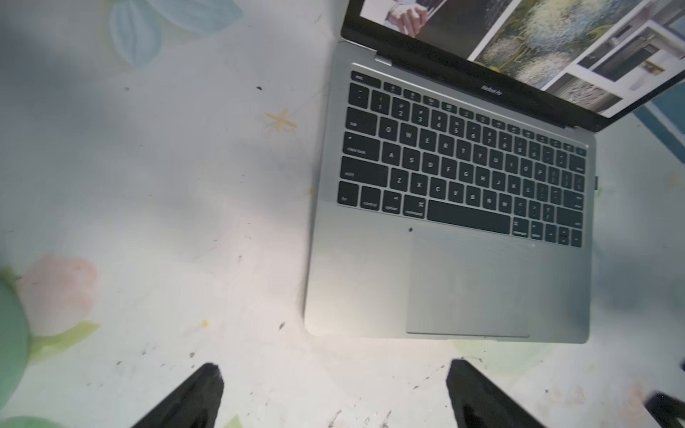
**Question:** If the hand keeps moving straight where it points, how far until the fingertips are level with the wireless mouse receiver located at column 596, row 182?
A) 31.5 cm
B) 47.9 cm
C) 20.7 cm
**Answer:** C) 20.7 cm

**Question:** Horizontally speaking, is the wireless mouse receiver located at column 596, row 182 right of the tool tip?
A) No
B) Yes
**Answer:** B) Yes

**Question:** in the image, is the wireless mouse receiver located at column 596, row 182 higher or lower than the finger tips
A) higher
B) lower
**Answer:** A) higher

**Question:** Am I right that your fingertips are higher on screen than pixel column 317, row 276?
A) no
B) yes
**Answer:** A) no

